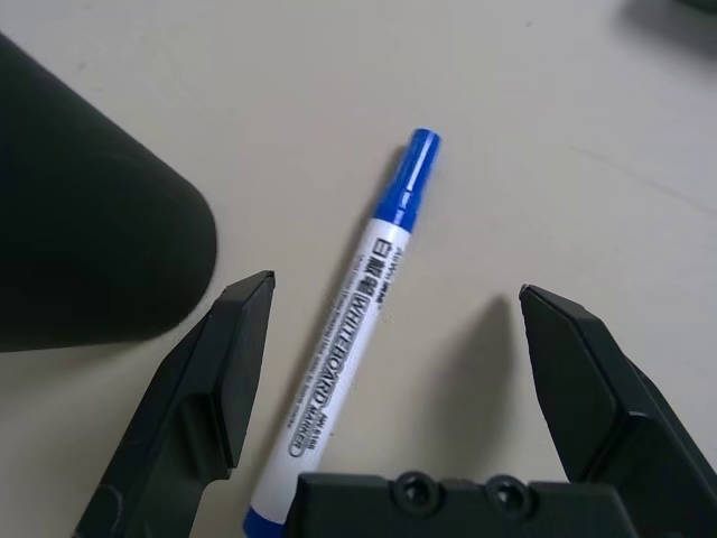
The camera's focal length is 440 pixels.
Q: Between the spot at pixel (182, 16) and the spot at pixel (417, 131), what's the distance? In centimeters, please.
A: 10.7
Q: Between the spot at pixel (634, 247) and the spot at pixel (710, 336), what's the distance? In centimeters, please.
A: 3.2
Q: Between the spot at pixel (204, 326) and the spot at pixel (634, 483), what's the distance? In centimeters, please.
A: 8.4
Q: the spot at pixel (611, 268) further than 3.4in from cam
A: Yes
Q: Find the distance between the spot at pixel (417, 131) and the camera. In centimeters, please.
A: 14.3
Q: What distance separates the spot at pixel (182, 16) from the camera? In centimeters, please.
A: 17.1
